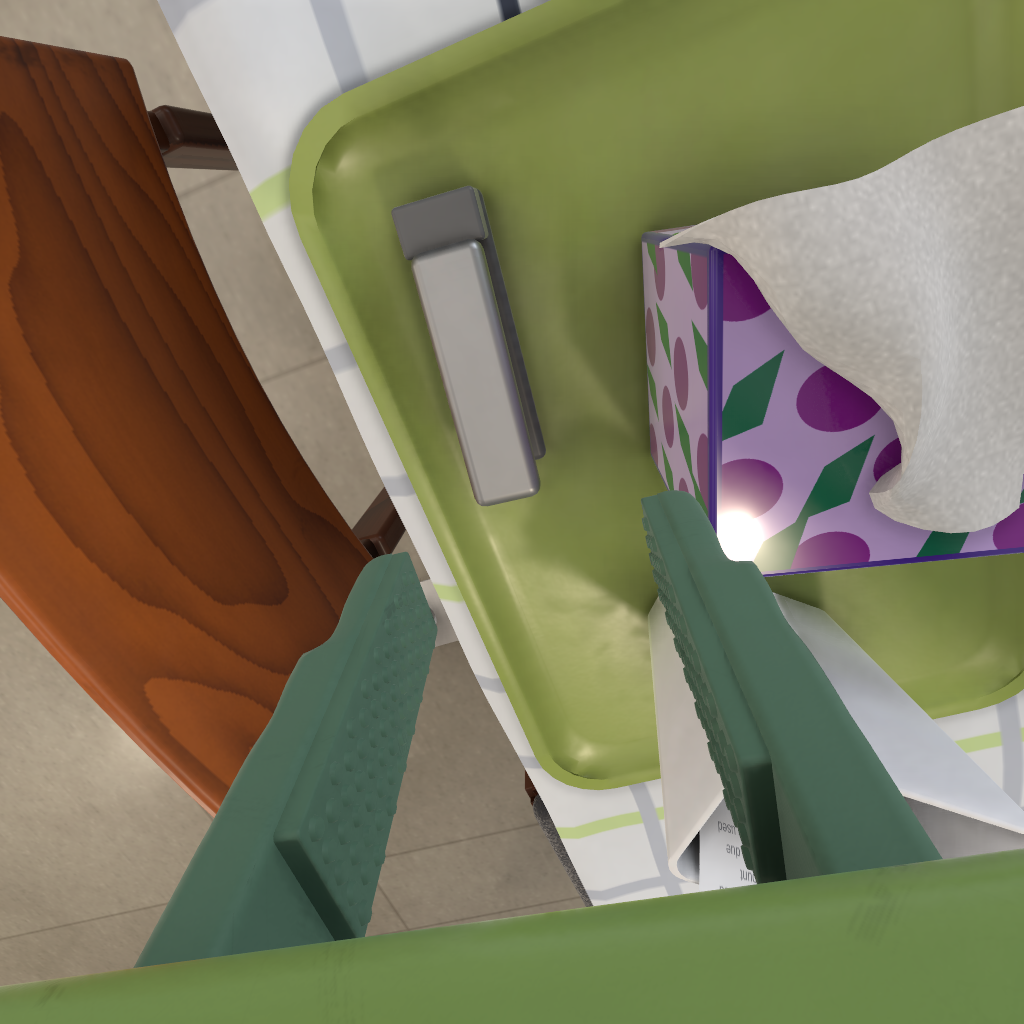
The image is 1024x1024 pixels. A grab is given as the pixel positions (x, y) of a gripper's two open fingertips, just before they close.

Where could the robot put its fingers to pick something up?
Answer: [[421, 362], [534, 329]]

